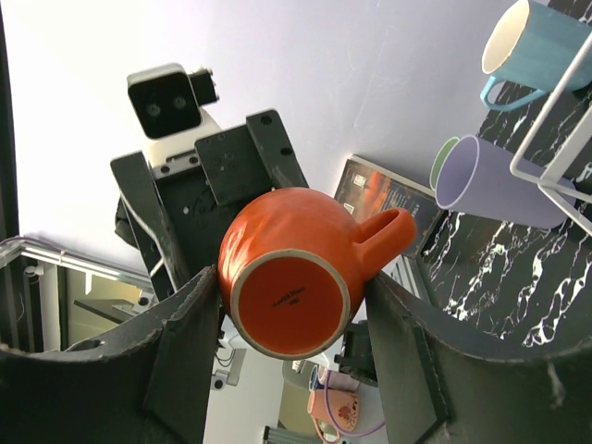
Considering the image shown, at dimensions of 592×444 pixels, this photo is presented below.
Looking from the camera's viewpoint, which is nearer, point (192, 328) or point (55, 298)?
point (192, 328)

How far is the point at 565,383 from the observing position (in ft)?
0.130

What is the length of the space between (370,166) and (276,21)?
313mm

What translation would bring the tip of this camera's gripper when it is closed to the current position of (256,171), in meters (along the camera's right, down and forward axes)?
(-0.027, -0.056, 0.092)

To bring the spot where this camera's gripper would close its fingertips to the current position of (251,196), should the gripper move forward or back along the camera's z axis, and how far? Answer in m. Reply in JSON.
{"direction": "forward", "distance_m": 0.089}

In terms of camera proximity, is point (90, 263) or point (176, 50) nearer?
point (176, 50)

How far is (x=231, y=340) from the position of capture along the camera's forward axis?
541 mm

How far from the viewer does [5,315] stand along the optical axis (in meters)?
2.579

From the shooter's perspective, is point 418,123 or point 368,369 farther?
point 418,123

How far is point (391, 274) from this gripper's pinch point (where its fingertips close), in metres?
0.758

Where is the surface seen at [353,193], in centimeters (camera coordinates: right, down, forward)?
(11.2, -6.6, 74.8)

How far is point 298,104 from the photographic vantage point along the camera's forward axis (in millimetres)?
701

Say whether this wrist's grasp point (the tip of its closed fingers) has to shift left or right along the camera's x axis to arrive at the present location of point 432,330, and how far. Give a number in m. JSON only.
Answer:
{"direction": "right", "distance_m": 0.031}

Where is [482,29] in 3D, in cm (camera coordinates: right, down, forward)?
(30.8, -33.2, 60.3)

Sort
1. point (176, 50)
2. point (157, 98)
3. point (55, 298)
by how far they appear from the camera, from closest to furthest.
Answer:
point (157, 98), point (176, 50), point (55, 298)

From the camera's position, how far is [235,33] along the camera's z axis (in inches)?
25.43

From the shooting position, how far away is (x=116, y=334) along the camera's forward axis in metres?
0.078

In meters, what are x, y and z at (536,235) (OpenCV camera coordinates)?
(0.288, 0.011, 0.435)

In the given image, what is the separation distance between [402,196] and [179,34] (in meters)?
0.511

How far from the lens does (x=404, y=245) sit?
0.132 m

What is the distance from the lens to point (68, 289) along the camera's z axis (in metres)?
2.925

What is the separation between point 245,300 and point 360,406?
804mm

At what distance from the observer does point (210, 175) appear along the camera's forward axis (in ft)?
0.776

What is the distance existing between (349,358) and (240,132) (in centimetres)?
41.2

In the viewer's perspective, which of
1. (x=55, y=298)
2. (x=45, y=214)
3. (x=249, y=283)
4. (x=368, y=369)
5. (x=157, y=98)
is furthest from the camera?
(x=55, y=298)

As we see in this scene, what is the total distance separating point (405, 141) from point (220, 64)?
0.384 meters

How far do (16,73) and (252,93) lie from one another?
46.9cm
